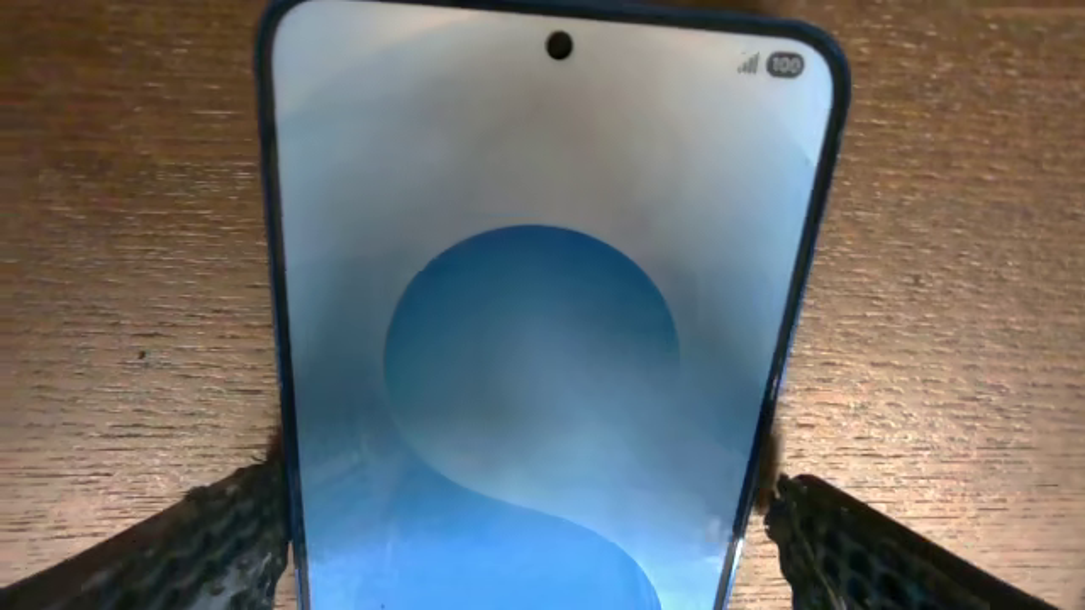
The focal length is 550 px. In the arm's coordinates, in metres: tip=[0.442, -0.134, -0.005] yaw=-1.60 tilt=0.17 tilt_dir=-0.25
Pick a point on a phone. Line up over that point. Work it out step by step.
Phone: pixel (548, 163)
Going straight down, the gripper lands at: (538, 500)
Error right in the picture ≈ 0.001 m
Error up in the picture ≈ 0.056 m
Picture right, in the arm's axes = (cos(yaw), sin(yaw)) = (cos(-1.60), sin(-1.60)) = (-0.029, -1.000)
Picture up, in the arm's axes = (-sin(yaw), cos(yaw)) = (1.000, -0.029)
Move = error right · picture right + error up · picture up = 0.001 · (-0.029, -1.000) + 0.056 · (1.000, -0.029) = (0.056, -0.003) m
Target = tip + move = (0.442, -0.134) + (0.056, -0.003) = (0.498, -0.137) m
Length of the move = √(0.056² + (-0.003)²) = 0.056 m
Lined up already (within 0.02 m)? 0.056 ≥ 0.02, so no
